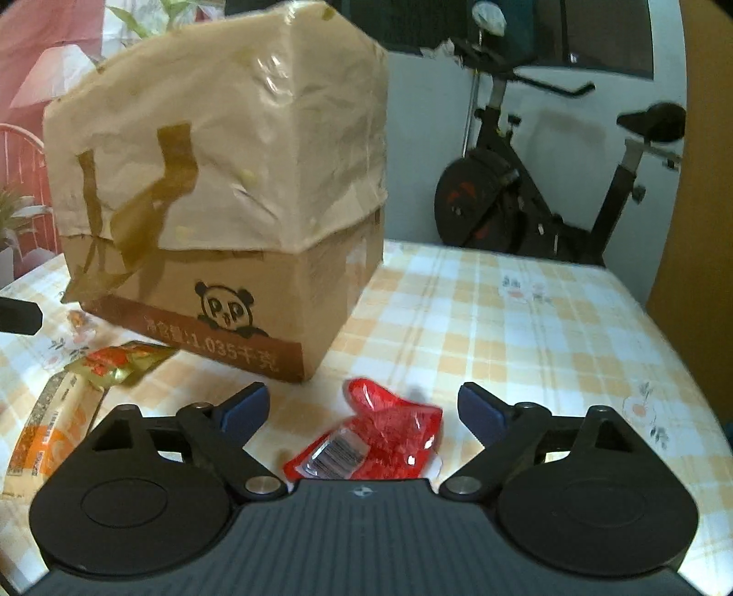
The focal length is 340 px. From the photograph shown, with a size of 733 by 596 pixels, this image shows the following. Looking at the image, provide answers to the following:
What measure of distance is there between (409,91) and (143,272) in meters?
1.451

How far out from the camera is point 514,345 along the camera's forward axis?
0.244m

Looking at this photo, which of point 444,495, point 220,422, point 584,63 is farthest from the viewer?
point 584,63

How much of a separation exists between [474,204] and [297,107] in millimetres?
1248

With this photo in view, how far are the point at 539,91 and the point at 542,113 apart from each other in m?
0.104

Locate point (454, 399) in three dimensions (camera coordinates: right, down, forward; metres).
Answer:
(0.056, 0.059, 0.198)

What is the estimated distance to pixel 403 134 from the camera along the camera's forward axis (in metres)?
1.363

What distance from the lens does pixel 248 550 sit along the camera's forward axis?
0.039 meters

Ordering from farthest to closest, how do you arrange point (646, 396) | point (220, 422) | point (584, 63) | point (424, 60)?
1. point (424, 60)
2. point (584, 63)
3. point (646, 396)
4. point (220, 422)

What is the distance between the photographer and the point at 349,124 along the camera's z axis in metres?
0.189

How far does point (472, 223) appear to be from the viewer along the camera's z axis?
1.292 metres

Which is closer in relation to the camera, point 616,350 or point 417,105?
point 616,350

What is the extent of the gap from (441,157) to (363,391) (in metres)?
1.536

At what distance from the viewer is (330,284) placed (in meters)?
0.217

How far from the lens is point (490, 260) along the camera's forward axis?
401mm

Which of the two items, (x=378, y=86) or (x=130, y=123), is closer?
(x=130, y=123)

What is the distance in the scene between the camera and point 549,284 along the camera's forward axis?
341mm

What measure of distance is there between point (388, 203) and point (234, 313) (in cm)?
138.1

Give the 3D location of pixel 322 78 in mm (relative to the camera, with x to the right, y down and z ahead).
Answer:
(-20, -111, 143)

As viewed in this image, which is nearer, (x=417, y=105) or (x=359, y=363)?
(x=359, y=363)

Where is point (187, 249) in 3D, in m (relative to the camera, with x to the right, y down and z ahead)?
(-0.100, -0.030, 0.175)

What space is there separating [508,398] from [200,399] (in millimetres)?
195

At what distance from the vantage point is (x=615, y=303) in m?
0.301
